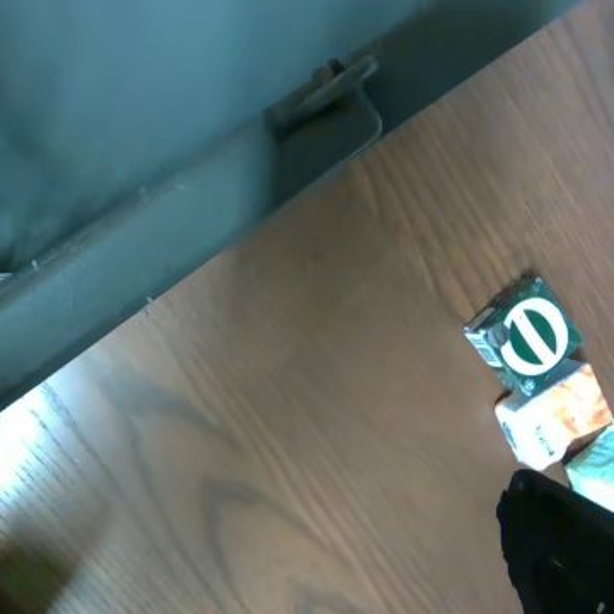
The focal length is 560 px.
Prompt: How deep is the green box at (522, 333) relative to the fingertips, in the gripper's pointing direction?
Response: 280 mm ahead.

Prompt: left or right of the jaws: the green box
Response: For the green box, it's right.

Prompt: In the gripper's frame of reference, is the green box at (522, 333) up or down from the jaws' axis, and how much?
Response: You'd move 119 mm down.

